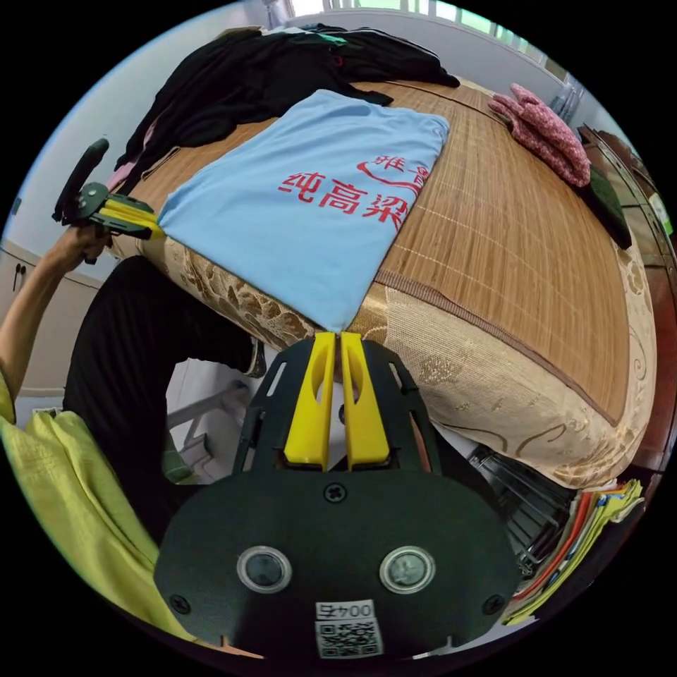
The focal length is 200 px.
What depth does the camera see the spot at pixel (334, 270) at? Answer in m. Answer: 0.199 metres
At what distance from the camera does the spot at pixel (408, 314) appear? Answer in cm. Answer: 19.9 centimetres
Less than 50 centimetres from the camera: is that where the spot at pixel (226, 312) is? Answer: Yes
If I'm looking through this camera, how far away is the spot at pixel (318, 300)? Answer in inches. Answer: 7.9 inches
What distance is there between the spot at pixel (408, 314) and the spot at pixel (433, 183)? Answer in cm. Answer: 22.6 centimetres
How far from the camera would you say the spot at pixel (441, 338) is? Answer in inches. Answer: 7.7 inches
